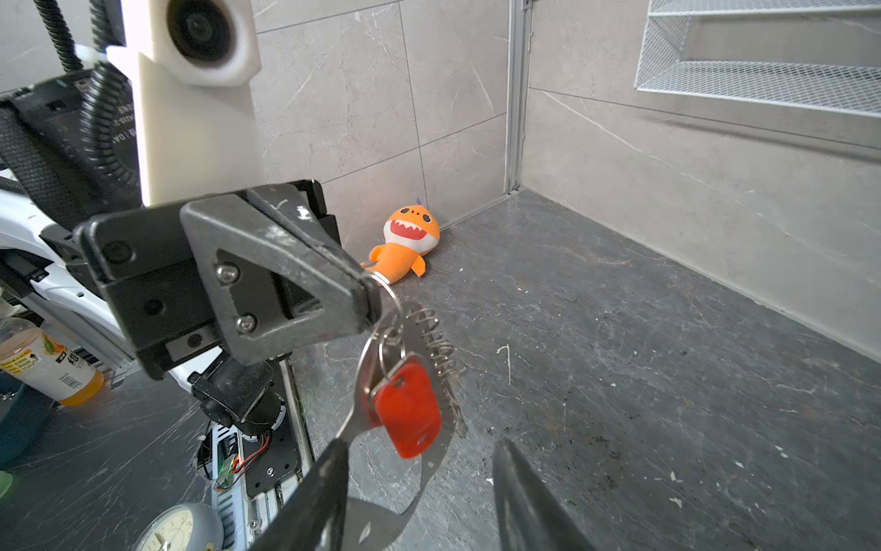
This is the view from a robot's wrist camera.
Prompt: Sliding the orange plush toy straight sideways in the image until it meets the clock, which direction would it travel: right or left?
Response: Left

Prompt: Would a gripper moving from the orange plush toy to the clock need to go leftward in the frame?
Response: Yes

Prompt: In a top-to-bottom list of what's in the photo, would the red-tagged key located at x=405, y=400 be placed ahead of the clock?
Response: Yes

